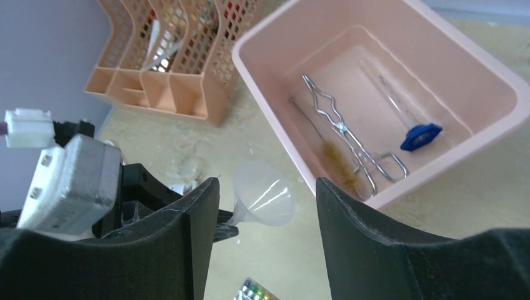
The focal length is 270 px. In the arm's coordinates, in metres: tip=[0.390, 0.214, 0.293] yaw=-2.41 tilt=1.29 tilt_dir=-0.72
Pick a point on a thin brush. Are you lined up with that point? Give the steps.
Thin brush: at (345, 178)
Where the gripper would land if lowered vertically: (343, 229)
Error right in the image ~ 0.010 m
Error up in the image ~ 0.074 m
Image right, in the arm's axes = (cos(yaw), sin(yaw)) = (cos(-2.41), sin(-2.41)) = (-0.744, -0.668)
Image up, in the arm's axes = (-sin(yaw), cos(yaw)) = (0.668, -0.744)
Move = error right * image right + error up * image up = 0.010 * (-0.744, -0.668) + 0.074 * (0.668, -0.744) = (0.042, -0.062) m
Goal = tip + move = (0.390, 0.214) + (0.042, -0.062) = (0.432, 0.152) m
Length of the move = sqrt(0.042**2 + (-0.062)**2) = 0.075 m
Lined up (within 0.02 m)? 0.075 >= 0.02, so no
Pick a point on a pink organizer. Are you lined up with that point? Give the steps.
Pink organizer: at (315, 40)
Where the gripper would land if lowered vertically: (343, 229)
Error right in the image ~ -0.006 m
Error up in the image ~ 0.284 m
Image right, in the arm's axes = (cos(yaw), sin(yaw)) = (cos(-2.41), sin(-2.41)) = (-0.744, -0.668)
Image up, in the arm's axes = (-sin(yaw), cos(yaw)) = (0.668, -0.744)
Move = error right * image right + error up * image up = -0.006 * (-0.744, -0.668) + 0.284 * (0.668, -0.744) = (0.194, -0.207) m
Goal = tip + move = (0.390, 0.214) + (0.194, -0.207) = (0.584, 0.007) m
Length of the move = sqrt(0.194**2 + (-0.207)**2) = 0.284 m
Lined up (within 0.02 m)? 0.284 >= 0.02, so no
